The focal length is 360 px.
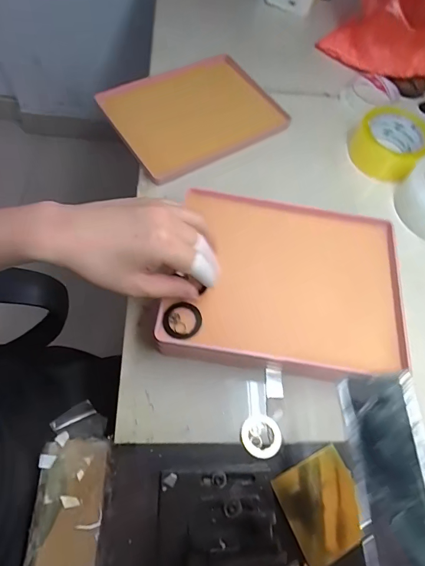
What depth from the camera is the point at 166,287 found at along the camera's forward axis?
0.31 meters

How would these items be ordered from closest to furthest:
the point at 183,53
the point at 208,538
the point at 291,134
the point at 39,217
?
the point at 39,217 → the point at 208,538 → the point at 291,134 → the point at 183,53

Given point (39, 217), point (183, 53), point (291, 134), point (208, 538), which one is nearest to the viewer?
point (39, 217)

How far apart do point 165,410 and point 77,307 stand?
39.3 centimetres

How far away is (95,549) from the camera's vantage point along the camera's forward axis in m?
0.30

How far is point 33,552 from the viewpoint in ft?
0.99

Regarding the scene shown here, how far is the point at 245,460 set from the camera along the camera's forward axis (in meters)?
0.34

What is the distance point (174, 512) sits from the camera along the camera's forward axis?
0.32 metres

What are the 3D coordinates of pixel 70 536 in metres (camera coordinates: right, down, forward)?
(-0.119, 0.211, 0.307)

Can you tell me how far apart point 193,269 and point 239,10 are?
2.788ft

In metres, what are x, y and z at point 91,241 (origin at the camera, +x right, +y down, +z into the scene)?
(-0.091, -0.031, 0.265)

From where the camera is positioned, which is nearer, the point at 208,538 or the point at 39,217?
the point at 39,217

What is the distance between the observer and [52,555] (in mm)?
300

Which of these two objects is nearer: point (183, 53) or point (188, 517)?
point (188, 517)

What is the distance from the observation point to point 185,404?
365 mm

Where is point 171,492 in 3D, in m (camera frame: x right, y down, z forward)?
(-0.036, 0.184, 0.321)

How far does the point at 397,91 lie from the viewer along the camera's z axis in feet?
1.90

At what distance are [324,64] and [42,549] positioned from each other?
0.80 metres

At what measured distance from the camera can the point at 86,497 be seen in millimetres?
318

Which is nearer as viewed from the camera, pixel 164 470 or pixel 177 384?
pixel 164 470

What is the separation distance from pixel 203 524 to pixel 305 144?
509mm

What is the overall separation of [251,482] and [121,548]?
0.396ft

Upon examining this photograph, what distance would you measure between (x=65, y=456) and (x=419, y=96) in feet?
2.44
